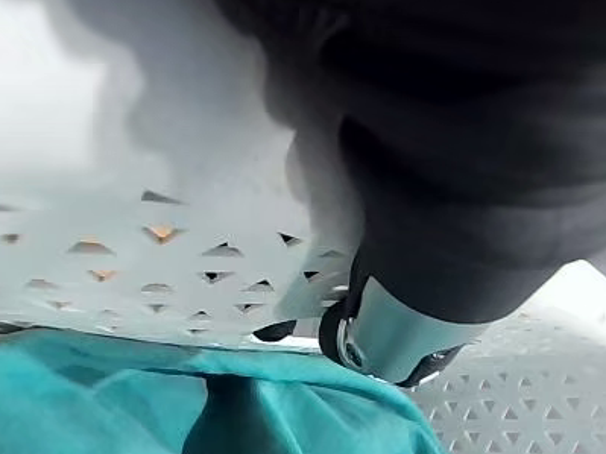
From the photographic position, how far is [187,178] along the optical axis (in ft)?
0.233

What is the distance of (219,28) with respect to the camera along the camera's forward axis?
63mm

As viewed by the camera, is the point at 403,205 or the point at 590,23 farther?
the point at 403,205

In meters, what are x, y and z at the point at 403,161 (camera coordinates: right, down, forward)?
(0.014, -0.009, 0.065)

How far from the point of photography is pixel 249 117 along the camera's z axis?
0.068 metres

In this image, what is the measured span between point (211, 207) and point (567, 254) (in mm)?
55

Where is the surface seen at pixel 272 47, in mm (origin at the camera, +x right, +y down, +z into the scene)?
(-4, -24, 64)

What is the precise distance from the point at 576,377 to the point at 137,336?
0.642 ft

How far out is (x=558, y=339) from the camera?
202 mm

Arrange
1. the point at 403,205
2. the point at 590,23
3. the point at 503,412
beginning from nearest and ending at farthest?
the point at 590,23 < the point at 403,205 < the point at 503,412

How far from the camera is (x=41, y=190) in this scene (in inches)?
2.65

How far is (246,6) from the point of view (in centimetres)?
6.0

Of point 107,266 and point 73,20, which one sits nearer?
point 73,20

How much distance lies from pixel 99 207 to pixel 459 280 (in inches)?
2.28

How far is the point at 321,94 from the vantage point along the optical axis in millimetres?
67

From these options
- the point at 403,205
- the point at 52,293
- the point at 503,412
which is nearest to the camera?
the point at 403,205

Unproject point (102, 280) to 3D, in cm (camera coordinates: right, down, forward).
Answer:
(-4.0, 1.1, 9.0)

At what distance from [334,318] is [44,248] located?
2.41 inches

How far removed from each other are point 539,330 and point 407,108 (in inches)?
6.80

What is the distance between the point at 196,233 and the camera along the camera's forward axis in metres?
0.080

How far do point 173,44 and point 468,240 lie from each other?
49 mm

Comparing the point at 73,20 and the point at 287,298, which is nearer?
the point at 73,20

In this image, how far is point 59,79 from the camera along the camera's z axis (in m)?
0.058
